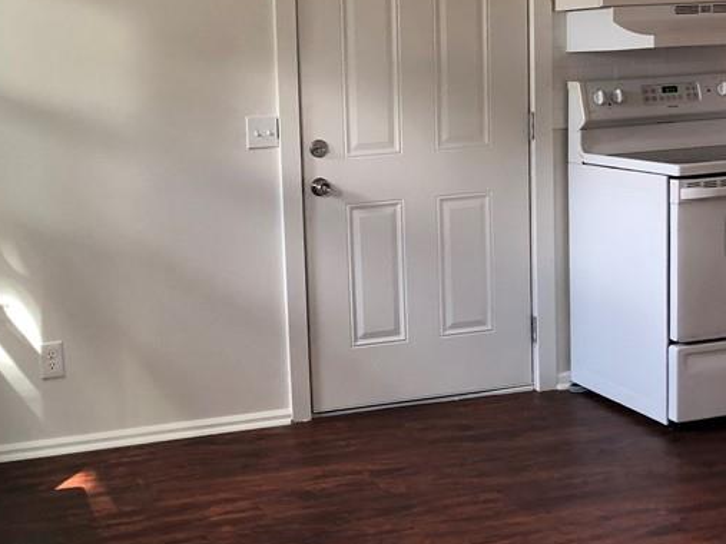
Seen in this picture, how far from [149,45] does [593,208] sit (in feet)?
5.53

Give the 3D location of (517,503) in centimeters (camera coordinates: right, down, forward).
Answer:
(44, 66, 352)

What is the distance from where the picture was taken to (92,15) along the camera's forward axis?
375 centimetres

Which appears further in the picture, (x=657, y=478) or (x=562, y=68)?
(x=562, y=68)

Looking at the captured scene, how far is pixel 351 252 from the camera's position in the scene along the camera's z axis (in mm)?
4239

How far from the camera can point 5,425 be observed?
3.86m

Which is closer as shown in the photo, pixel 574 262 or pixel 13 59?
pixel 13 59

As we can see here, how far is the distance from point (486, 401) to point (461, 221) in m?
0.67

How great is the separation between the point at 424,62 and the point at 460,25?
187mm

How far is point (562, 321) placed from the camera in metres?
4.59

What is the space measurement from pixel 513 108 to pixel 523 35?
26 cm

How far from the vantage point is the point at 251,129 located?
4.02 m

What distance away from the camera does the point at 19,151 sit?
3.74 metres

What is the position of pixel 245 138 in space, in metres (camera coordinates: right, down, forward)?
(-0.40, -0.46, 4.02)

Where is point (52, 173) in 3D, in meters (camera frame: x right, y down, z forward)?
(-1.01, -0.32, 3.79)

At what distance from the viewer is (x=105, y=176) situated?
3854mm

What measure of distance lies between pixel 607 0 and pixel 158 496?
219 centimetres

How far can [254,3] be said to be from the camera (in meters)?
3.94

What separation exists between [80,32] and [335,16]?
2.90 ft

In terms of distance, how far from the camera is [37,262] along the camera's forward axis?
3822 mm
